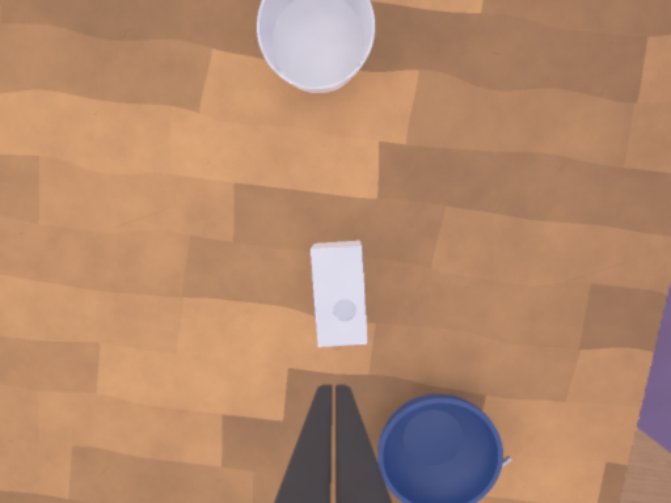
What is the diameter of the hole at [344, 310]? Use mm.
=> 16 mm
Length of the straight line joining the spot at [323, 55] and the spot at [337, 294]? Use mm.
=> 165 mm
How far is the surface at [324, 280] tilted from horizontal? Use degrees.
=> 0°
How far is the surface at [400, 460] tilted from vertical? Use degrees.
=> 57°
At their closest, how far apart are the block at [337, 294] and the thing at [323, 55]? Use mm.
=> 103 mm
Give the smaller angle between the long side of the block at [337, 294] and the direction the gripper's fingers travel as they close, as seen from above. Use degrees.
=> 86°
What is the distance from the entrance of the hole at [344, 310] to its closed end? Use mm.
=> 5 mm
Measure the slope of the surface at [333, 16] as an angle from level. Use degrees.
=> 0°
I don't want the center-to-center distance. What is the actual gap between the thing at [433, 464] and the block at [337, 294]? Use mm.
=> 58 mm
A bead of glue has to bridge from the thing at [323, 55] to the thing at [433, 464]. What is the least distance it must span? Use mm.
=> 225 mm
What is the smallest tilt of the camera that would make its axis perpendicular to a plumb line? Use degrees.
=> 82°
